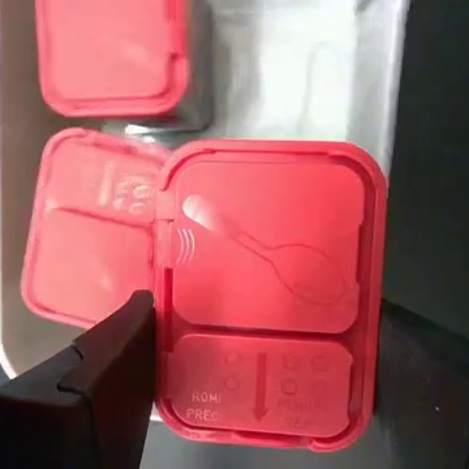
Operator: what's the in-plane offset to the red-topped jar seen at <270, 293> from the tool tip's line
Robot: Right: 0.001 m, up: 0.015 m.
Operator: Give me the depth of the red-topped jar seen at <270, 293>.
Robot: Around 0.088 m.
